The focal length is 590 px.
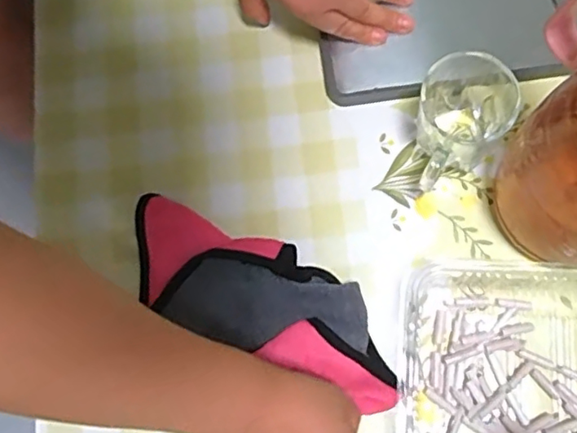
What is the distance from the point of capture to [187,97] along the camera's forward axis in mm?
552

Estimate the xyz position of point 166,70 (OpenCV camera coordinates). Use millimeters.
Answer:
(-107, -132, 558)

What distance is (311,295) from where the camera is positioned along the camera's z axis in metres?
0.46

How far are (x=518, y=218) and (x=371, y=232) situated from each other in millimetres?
123

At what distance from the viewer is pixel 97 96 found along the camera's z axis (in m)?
0.56

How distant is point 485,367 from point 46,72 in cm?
46.9

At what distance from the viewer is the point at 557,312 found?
0.46 meters

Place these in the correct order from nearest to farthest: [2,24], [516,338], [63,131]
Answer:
[516,338]
[63,131]
[2,24]

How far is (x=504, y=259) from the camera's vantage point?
0.48m

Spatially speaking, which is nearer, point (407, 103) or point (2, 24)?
point (407, 103)

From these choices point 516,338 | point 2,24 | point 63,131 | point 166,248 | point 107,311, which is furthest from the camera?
point 2,24

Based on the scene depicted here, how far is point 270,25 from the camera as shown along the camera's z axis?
0.56 metres

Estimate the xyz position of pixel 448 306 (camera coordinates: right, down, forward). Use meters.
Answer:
(0.133, 0.074, 0.470)

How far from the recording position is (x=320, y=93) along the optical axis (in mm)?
535

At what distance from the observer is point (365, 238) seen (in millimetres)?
499

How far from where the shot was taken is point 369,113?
0.53 meters

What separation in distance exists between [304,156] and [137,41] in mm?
192

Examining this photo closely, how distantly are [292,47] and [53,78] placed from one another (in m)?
0.22

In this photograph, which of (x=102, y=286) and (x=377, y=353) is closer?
(x=102, y=286)

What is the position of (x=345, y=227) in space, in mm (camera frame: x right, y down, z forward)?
(50, 10, 503)

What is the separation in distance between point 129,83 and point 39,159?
102 mm

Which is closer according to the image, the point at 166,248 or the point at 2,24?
the point at 166,248

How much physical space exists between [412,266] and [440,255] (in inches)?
1.00
